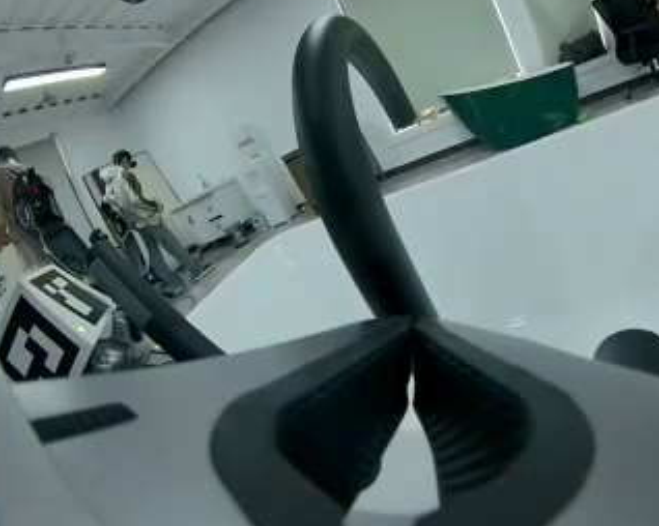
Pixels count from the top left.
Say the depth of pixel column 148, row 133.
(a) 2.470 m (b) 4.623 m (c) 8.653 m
b
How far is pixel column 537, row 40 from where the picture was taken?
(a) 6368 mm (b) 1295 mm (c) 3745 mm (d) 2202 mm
d
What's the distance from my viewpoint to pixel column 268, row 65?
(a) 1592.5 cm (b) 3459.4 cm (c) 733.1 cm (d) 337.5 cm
d
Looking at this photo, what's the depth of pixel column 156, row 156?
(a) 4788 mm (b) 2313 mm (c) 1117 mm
a
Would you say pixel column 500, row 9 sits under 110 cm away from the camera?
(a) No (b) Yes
a
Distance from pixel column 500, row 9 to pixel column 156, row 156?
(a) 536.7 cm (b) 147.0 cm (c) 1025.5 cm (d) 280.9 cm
a
